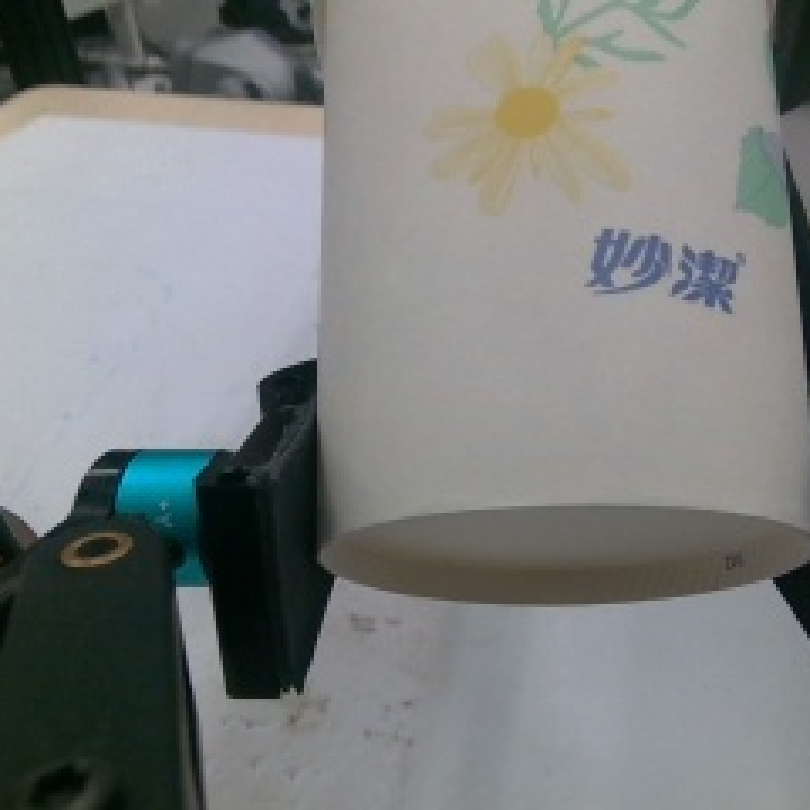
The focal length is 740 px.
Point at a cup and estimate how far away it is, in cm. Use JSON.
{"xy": [558, 305], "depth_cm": 6.9}
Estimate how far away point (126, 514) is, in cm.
7.9
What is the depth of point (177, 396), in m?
0.31
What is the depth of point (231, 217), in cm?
43.5
